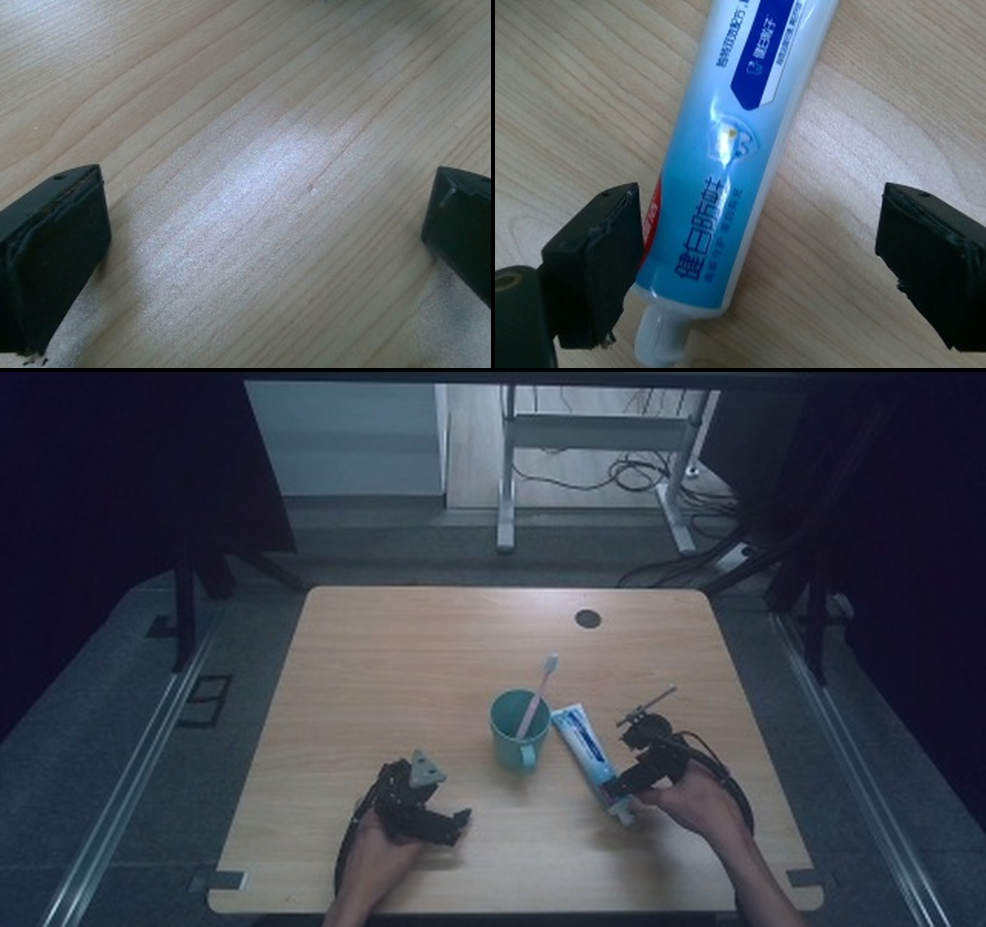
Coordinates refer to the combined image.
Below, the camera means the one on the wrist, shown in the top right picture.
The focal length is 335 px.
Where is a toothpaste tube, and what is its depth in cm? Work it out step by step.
Pixel: (736, 153)
Opposite edges: (665, 156), (767, 192)
Span in pixels = sqrt((767 - 665)^2 + (192 - 156)^2) = 108 px
True span: about 3.7 cm
Distance from the camera = focal length * true span / span in pixels = 335 * 3.7 / 108 = 11.5 cm
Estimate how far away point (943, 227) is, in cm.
6.9
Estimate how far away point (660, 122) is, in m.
0.142
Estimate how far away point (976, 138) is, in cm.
13.0
